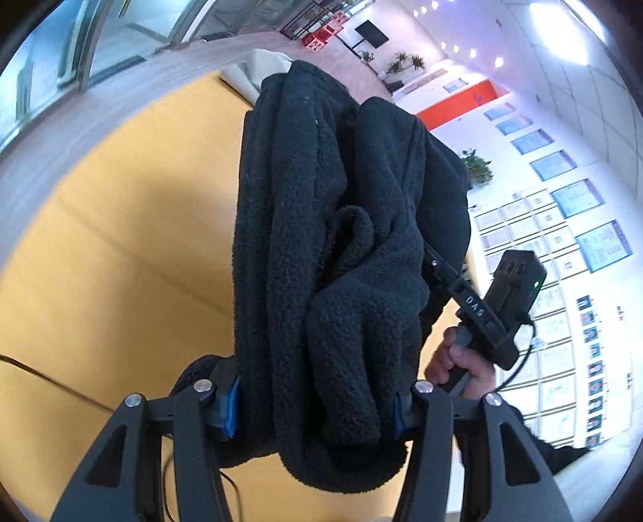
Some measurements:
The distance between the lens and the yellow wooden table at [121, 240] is 8 in.
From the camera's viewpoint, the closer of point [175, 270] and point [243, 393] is point [243, 393].
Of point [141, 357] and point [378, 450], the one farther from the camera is point [141, 357].
